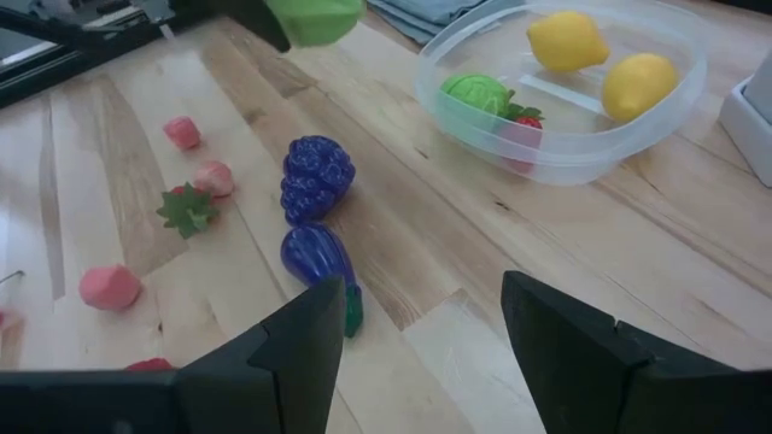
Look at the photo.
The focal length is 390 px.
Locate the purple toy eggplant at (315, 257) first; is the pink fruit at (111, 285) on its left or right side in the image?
left
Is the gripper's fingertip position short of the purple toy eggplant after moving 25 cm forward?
no
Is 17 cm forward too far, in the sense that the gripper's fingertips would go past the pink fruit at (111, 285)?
yes
